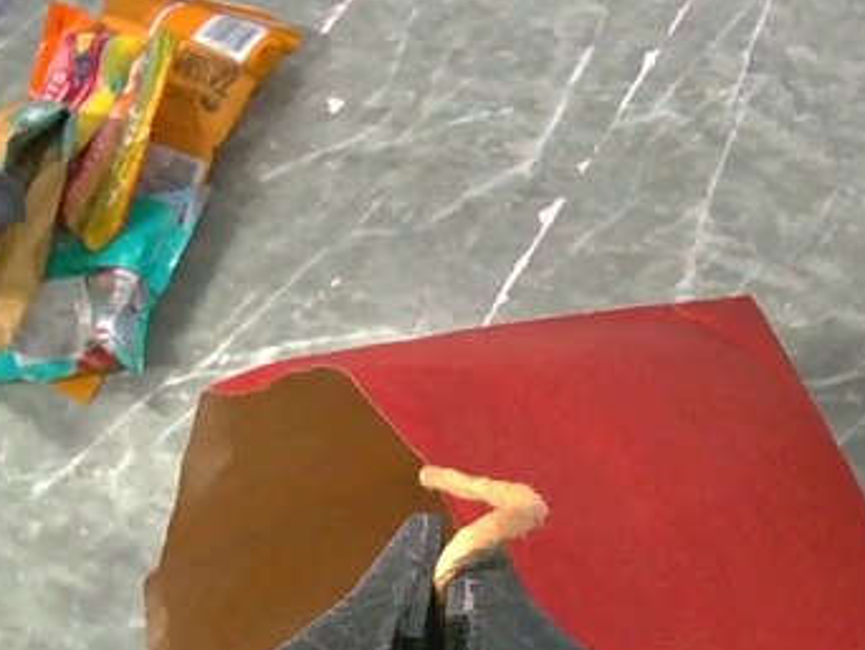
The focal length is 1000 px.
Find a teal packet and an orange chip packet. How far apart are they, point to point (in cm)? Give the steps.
Teal packet: at (87, 317), depth ≈ 59.1 cm
Orange chip packet: at (233, 44), depth ≈ 64.3 cm
Offset across the image ≈ 19.7 cm
Depth offset = 64.3 - 59.1 = 5.2 cm
Total distance = sqrt(offset across the image^2 + depth offset^2) = sqrt(19.7^2 + 5.2^2) = 20.4 cm
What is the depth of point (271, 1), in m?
0.708
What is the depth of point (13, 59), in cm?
75.5
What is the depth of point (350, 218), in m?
0.622
